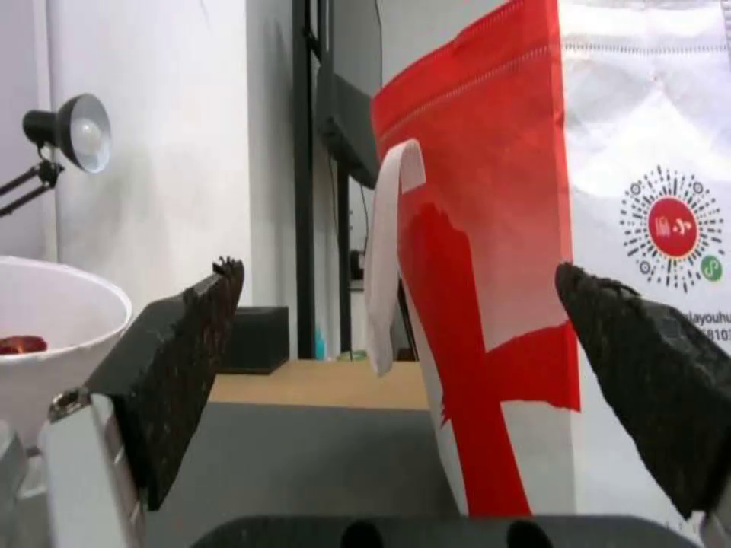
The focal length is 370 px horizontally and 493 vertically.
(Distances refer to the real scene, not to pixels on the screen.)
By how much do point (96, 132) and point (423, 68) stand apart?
863 millimetres

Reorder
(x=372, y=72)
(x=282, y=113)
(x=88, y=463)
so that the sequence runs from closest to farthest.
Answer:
(x=88, y=463), (x=282, y=113), (x=372, y=72)

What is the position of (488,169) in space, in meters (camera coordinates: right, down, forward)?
(0.067, -0.043, 0.206)

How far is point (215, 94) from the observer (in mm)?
904

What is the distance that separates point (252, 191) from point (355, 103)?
0.35 metres

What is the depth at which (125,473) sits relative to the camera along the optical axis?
69mm

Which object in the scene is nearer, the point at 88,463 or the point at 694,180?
the point at 88,463

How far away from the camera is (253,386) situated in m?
0.70

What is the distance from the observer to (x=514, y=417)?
191 mm

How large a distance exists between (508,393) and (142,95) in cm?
105.3

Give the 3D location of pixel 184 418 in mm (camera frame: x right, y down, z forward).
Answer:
(-43, 26, 87)

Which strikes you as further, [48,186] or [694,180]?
[48,186]

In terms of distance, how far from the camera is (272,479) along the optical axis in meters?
0.41

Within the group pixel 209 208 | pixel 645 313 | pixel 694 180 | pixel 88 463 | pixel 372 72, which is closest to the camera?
pixel 88 463

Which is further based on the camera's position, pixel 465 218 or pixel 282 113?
pixel 282 113

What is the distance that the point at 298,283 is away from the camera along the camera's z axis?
1.02 meters

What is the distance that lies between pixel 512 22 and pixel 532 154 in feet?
0.18

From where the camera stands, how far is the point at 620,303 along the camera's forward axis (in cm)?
9.0

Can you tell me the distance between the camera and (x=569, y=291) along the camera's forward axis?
11.0 cm

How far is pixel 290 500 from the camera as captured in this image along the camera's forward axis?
1.218 feet

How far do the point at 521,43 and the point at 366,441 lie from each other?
0.39 metres

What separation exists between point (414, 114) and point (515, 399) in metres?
0.15

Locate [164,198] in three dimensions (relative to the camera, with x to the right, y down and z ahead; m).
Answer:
(-0.516, -0.139, 0.936)
